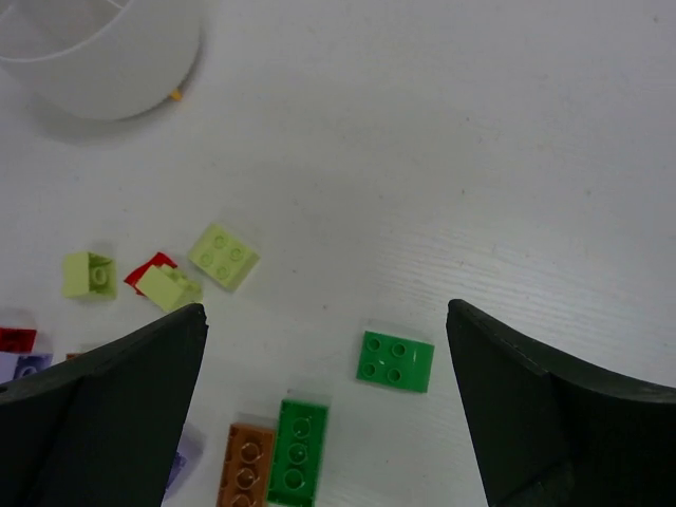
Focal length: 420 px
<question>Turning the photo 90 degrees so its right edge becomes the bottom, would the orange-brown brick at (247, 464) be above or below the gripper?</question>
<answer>above</answer>
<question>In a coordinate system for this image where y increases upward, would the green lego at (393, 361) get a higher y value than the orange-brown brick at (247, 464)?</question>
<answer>yes</answer>
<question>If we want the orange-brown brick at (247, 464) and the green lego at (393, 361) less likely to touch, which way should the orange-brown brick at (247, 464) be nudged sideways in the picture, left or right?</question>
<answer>left</answer>
